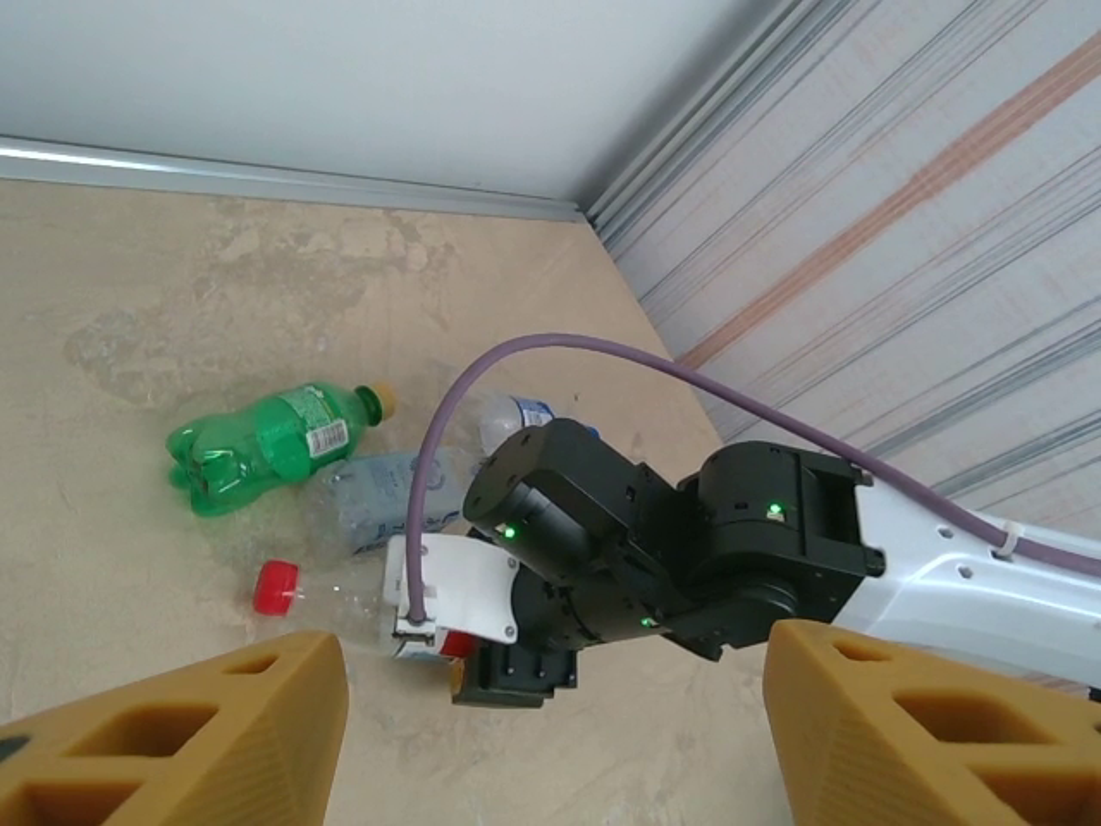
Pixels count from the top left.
1. in the picture, is the red cap located at <276, 589> down or up relative to the green bottle?
Down
2. Is the green bottle too wide for gripper fingers that max out at 0.024 meters?
Yes
3. Picture the camera frozen in place: which way must the red cap located at <276, 589> move to reach the horizontal centre of the image?
Right
4. Does the green bottle need to be pushed right or left to be horizontally centred in the photo?
Right
